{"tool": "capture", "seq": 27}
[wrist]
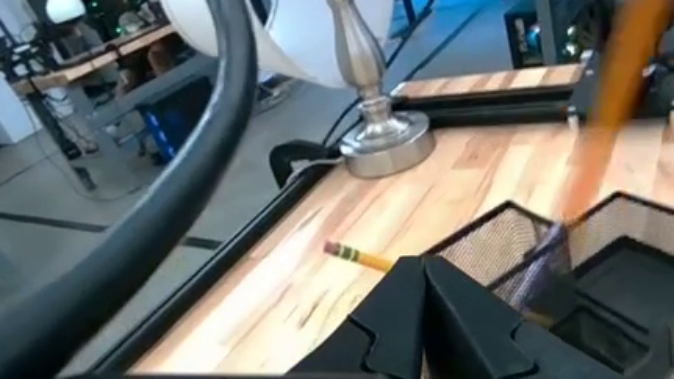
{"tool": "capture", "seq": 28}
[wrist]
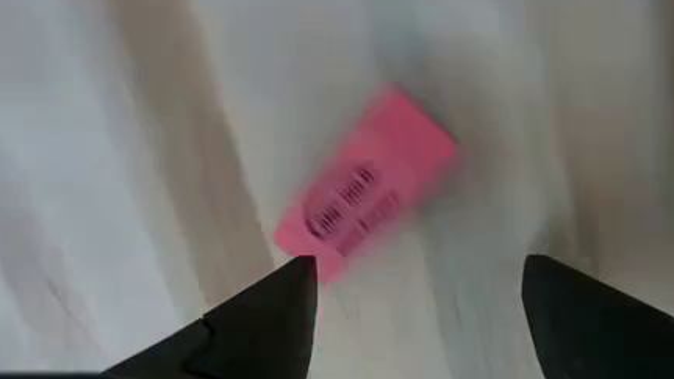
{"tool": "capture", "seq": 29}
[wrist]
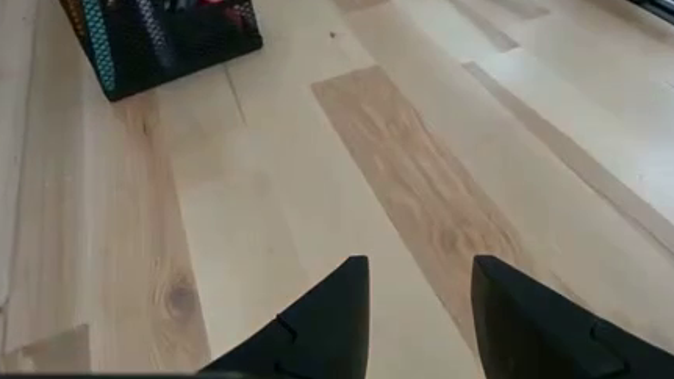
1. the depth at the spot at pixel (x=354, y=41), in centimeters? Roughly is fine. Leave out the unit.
34
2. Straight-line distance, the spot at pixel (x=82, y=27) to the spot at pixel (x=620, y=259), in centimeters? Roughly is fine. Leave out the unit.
31
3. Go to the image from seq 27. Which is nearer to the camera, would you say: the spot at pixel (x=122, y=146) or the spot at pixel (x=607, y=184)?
spot at pixel (x=607, y=184)
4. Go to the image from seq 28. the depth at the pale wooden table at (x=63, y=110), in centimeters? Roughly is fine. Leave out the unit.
16
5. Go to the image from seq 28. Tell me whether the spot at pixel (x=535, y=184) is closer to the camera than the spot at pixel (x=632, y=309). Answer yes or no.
No.
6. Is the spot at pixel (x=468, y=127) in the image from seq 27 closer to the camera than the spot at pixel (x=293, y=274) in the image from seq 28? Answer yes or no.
No.
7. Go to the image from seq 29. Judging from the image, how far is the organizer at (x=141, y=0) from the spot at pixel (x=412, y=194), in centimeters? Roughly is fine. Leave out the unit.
20
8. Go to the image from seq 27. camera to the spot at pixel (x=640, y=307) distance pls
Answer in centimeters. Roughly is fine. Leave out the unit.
34
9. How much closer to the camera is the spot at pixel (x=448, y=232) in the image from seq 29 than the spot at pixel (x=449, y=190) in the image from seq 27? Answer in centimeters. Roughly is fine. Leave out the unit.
35
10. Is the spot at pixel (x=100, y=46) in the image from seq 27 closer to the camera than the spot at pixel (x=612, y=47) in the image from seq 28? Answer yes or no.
No.
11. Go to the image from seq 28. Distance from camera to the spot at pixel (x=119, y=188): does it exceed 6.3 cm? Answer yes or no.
Yes.
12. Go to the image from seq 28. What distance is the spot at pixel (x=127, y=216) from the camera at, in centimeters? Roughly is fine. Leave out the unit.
16
